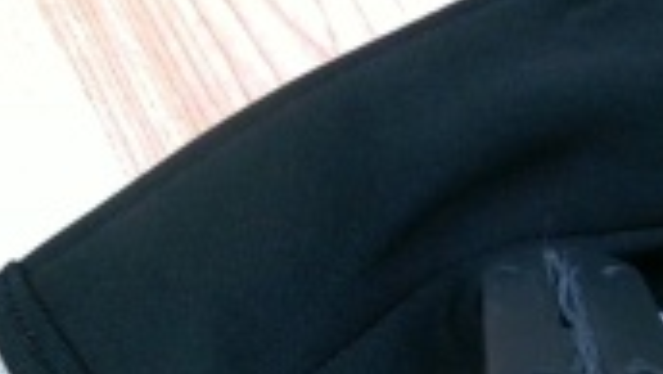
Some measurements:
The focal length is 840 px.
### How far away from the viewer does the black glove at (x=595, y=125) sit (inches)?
3.7 inches

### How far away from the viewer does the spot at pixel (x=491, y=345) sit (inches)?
3.1 inches

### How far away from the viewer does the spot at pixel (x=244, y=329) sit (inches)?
3.7 inches

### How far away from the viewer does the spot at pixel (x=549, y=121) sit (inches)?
3.7 inches

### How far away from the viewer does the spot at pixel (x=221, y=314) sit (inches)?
3.7 inches

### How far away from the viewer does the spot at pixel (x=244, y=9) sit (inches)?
5.9 inches

